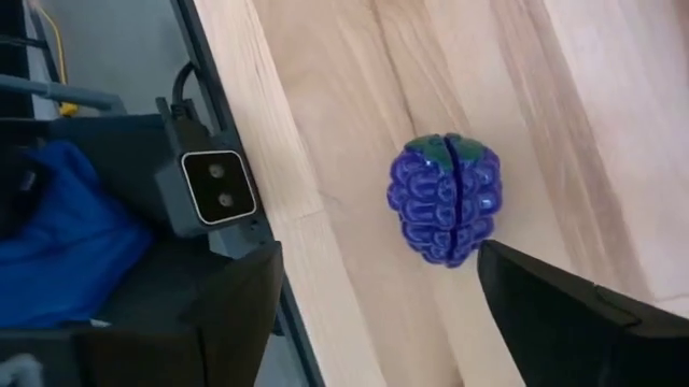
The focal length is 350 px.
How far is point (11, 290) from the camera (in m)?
0.505
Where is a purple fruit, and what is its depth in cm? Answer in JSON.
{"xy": [446, 186], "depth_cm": 13.5}
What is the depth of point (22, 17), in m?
1.689
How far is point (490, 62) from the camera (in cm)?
16.5
